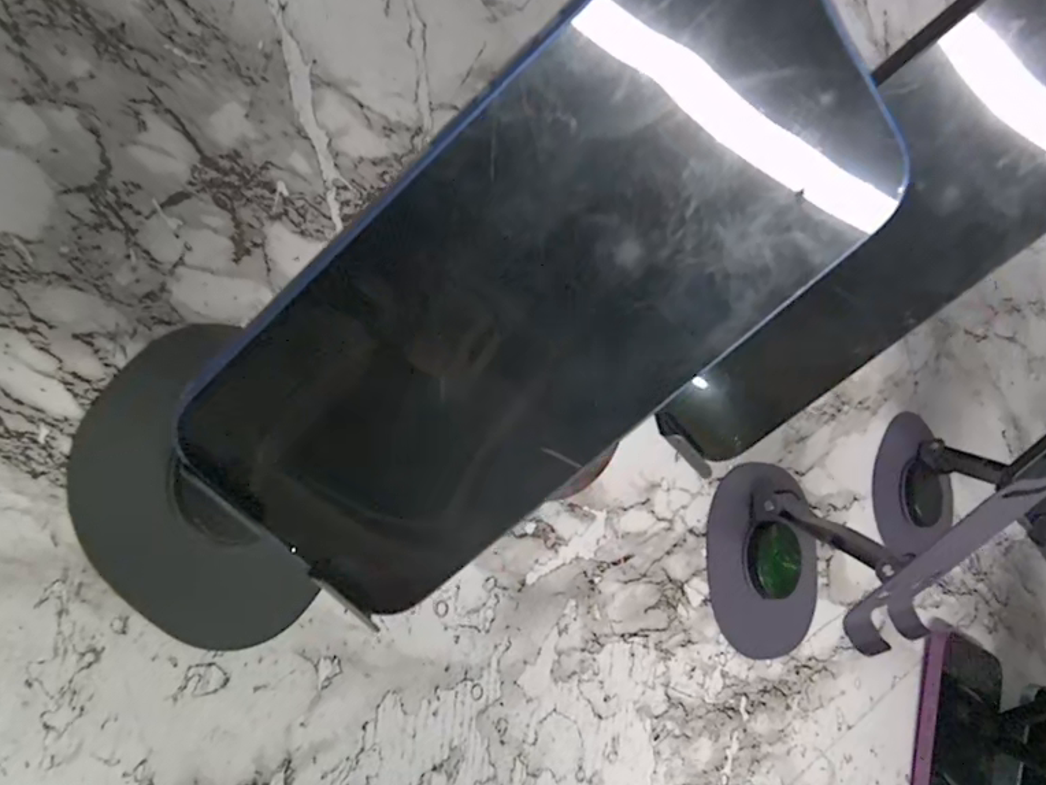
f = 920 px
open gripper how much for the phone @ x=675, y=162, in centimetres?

About 6.7 cm, judging by the image.

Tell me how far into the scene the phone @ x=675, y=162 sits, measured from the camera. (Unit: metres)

Its depth is about 0.166 m.

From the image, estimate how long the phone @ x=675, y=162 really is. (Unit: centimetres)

About 13.9 cm, I think.

